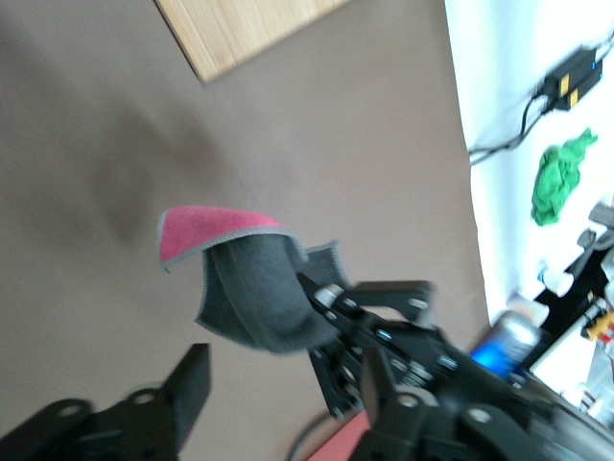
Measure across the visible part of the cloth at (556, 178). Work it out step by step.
Actual span ≈ 20.9 cm
Endpoints: (537, 224), (573, 139)
Span in pixels = √((573 - 537)² + (224 - 139)²) = 92 px
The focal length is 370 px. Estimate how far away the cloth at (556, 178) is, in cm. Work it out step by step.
Depth = focal length · actual span / span in pixels = 370 · 20.9 / 92 = 84.1 cm
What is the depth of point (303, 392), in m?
0.707
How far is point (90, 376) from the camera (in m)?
0.470
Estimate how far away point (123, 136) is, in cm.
37.7
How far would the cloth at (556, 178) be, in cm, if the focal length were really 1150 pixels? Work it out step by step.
Depth = focal length · actual span / span in pixels = 1150 · 20.9 / 92 = 261.2 cm
